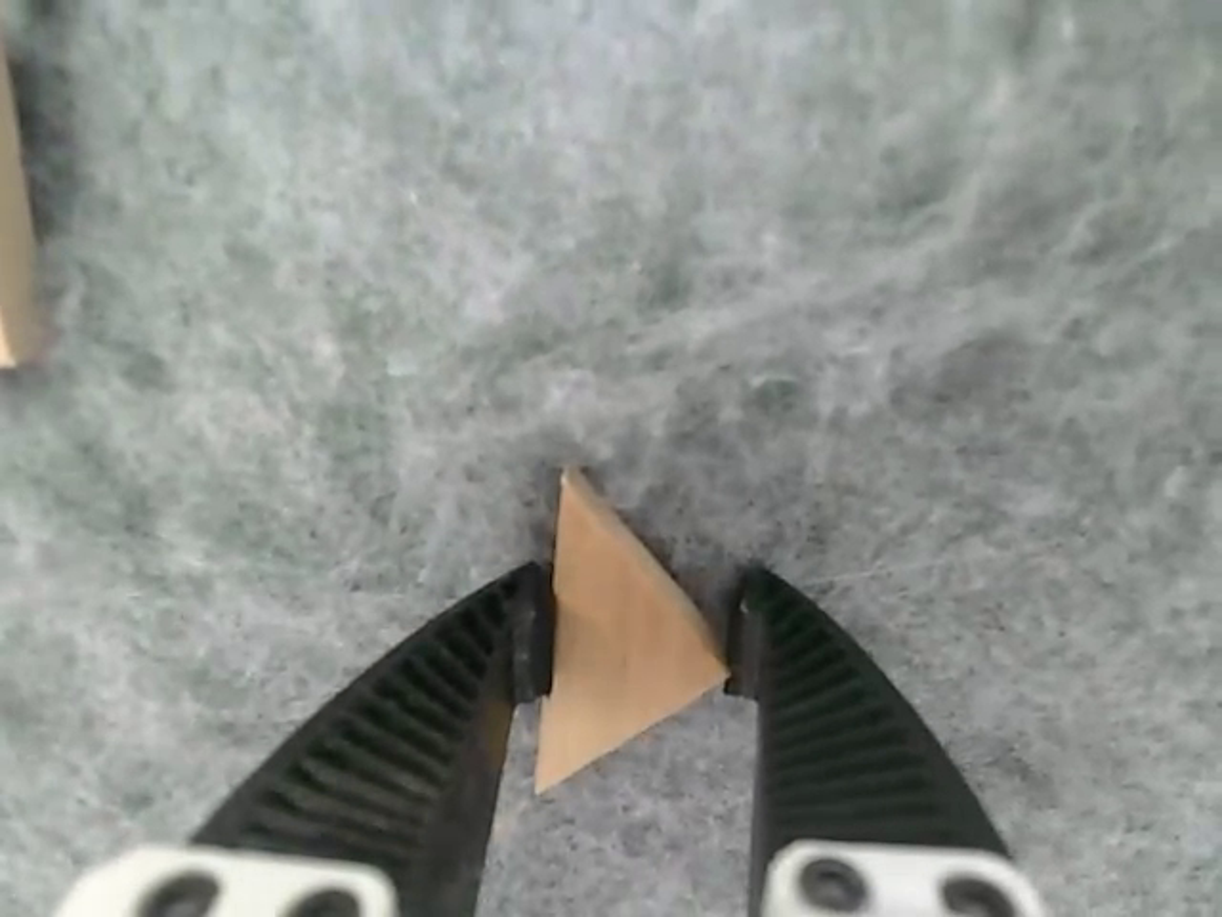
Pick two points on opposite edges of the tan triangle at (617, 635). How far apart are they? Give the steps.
Actual span ≈ 2.1 cm
Opposite edges: (555, 630), (716, 644)
Span in the image = √((716 − 555)² + (644 − 630)²) = 162 px
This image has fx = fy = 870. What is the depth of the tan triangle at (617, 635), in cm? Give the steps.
Depth = focal length × actual span / span in the image = 870 × 2.1 / 162 = 11.3 cm
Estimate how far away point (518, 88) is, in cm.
9.6
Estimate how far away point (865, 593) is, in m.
0.12
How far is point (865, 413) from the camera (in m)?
0.11
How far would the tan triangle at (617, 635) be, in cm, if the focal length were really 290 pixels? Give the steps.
Depth = focal length × actual span / span in the image = 290 × 2.1 / 162 = 3.8 cm
